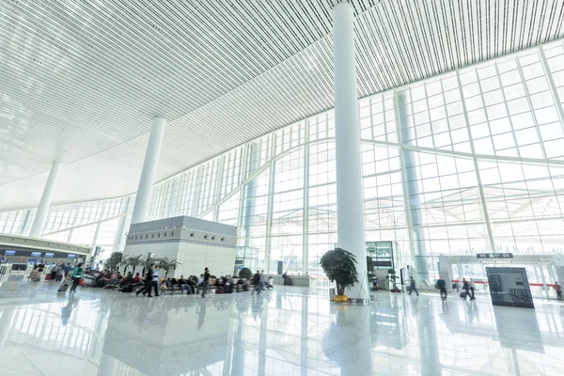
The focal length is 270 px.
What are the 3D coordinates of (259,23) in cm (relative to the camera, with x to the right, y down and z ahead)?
(-125, -927, 1553)

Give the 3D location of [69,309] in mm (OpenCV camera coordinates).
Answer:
(-5130, 2933, 6621)

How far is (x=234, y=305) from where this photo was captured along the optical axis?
8664mm

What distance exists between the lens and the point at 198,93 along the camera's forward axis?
21.0 metres

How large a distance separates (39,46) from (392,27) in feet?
67.5

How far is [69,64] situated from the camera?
17.1 meters

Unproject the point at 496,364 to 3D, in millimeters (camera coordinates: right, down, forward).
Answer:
(2717, 2230, 3477)

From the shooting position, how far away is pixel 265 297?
11805 mm

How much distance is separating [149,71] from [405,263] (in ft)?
71.6

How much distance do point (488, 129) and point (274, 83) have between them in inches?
598

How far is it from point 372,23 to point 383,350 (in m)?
17.4

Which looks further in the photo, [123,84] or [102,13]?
[123,84]

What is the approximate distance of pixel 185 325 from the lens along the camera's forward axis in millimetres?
5305

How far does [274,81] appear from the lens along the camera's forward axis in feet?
67.7

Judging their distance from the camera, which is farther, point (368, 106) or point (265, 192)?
point (265, 192)

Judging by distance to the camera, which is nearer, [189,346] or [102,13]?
[189,346]

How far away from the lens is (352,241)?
35.7ft

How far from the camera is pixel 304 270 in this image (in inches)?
936

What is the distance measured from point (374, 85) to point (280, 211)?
542 inches

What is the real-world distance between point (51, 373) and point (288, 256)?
23147 millimetres

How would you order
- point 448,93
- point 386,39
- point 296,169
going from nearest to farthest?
point 386,39 → point 448,93 → point 296,169

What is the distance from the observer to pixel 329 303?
10242 mm

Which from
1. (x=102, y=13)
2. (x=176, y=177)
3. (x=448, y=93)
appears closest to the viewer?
(x=102, y=13)
